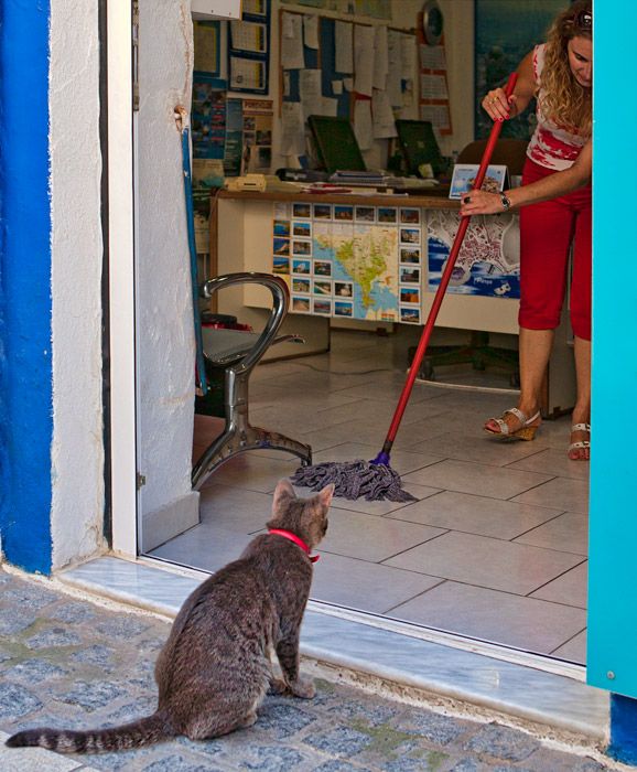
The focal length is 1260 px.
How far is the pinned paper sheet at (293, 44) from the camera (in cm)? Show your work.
Endpoints: (289, 12), (292, 69)
Physical size: about 32.6 cm
Size in pixels = sqrt((292 - 289)^2 + (69 - 12)^2) = 57 px
Depth = focal length * physical size / size in pixels = 1260 * 32.6 / 57 = 720.6 cm
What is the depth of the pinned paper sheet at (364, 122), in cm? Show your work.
Endpoints: (360, 99), (365, 151)
Physical size: about 32.9 cm
Size in pixels = sqrt((365 - 360)^2 + (151 - 99)^2) = 52 px
Depth = focal length * physical size / size in pixels = 1260 * 32.9 / 52 = 797.2 cm
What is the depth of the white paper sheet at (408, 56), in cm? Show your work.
Endpoints: (408, 34), (409, 78)
Physical size: about 28.9 cm
Size in pixels = sqrt((409 - 408)^2 + (78 - 34)^2) = 44 px
Depth = focal length * physical size / size in pixels = 1260 * 28.9 / 44 = 827.6 cm
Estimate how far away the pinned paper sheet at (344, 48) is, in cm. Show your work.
Endpoints: (343, 22), (343, 74)
Physical size: about 31.8 cm
Size in pixels = 74 - 22 = 52 px
Depth = focal length * physical size / size in pixels = 1260 * 31.8 / 52 = 770.5 cm
